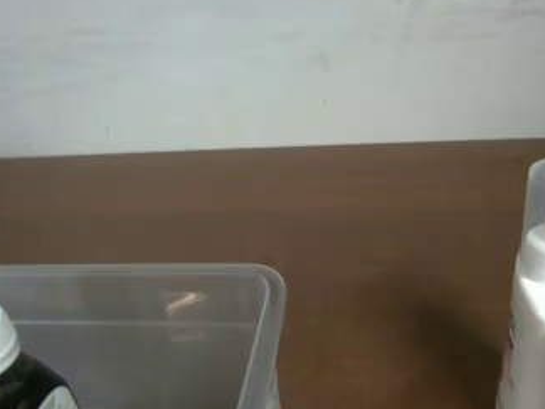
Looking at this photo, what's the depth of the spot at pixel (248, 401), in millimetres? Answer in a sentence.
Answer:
The spot at pixel (248, 401) appears at a camera distance of 199 mm.
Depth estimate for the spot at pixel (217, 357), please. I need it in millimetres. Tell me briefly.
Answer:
The depth of the spot at pixel (217, 357) is 313 mm.
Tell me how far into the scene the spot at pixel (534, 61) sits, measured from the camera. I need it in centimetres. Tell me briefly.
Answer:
The spot at pixel (534, 61) sits 54.8 cm from the camera.
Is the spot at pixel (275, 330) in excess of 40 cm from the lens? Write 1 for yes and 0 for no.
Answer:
0
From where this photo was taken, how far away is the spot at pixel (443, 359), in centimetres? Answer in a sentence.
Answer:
The spot at pixel (443, 359) lies at roughly 32.6 cm from the camera.
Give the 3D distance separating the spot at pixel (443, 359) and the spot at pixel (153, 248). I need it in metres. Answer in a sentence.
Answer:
The segment joining the spot at pixel (443, 359) and the spot at pixel (153, 248) has a length of 0.266 m.
